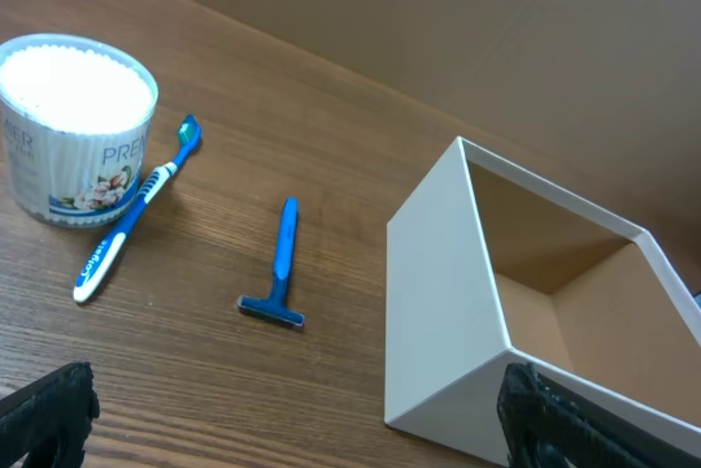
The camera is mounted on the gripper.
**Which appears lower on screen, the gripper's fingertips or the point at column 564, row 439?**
The point at column 564, row 439.

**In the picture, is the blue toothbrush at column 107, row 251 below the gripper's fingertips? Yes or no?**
No.

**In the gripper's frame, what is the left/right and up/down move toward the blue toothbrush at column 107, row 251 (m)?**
Left 0.112 metres, down 0.044 metres.

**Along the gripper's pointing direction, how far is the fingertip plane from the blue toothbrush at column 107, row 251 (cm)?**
14.5 centimetres.

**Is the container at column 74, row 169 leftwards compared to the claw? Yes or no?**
Yes.

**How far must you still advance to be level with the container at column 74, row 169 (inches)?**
5.6 inches.

